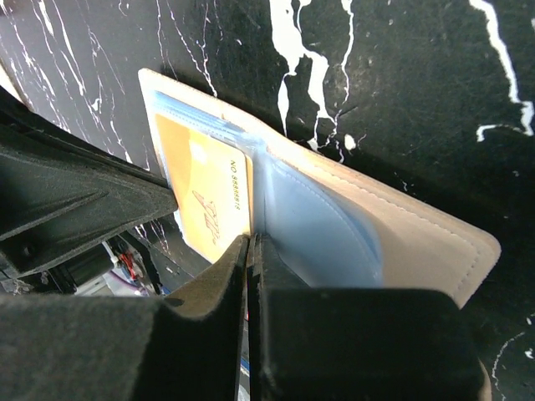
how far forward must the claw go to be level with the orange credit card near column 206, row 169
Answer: Looks like 0.017m.
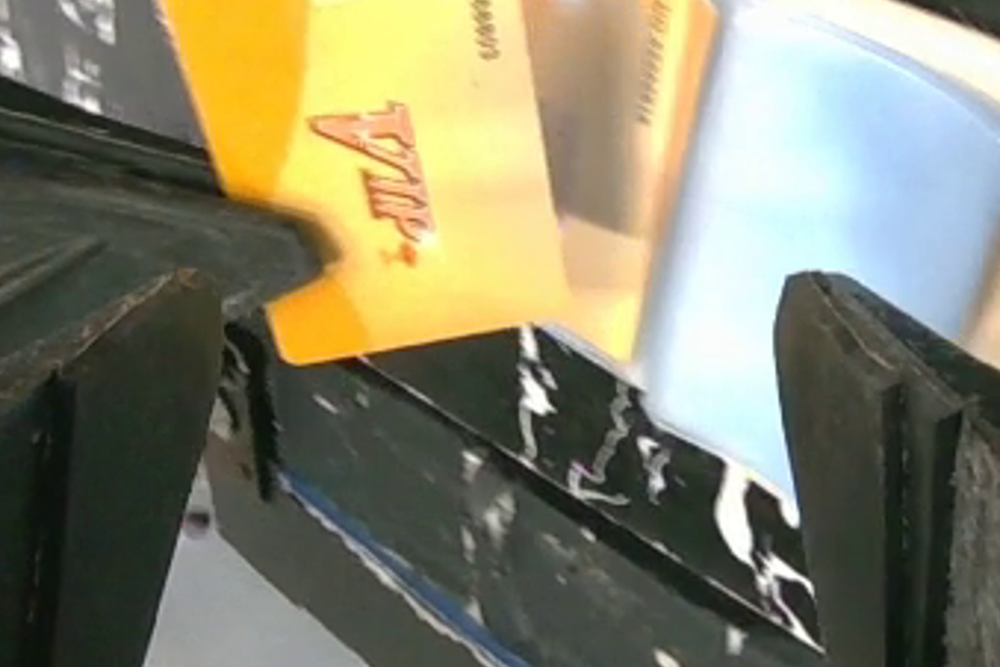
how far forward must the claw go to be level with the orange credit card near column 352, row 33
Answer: Looks like 0.048m.
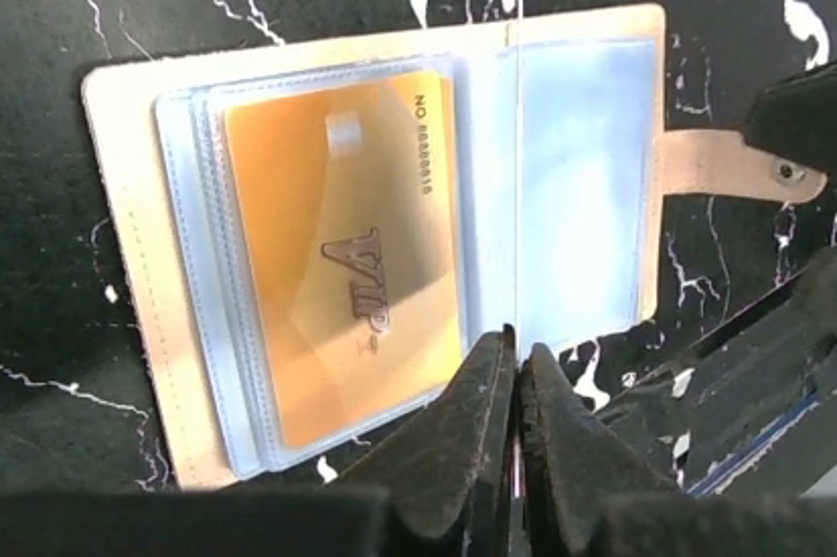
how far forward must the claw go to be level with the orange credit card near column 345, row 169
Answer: Looks like 0.052m.
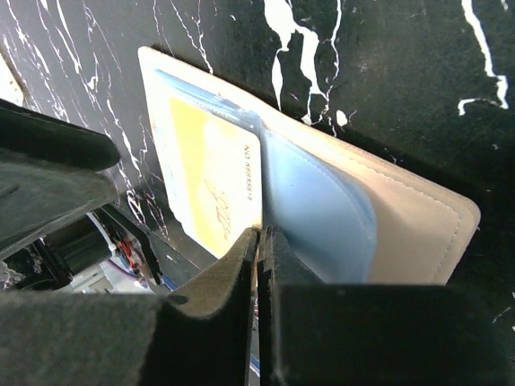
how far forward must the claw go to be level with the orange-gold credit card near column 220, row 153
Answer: Looks like 0.023m.
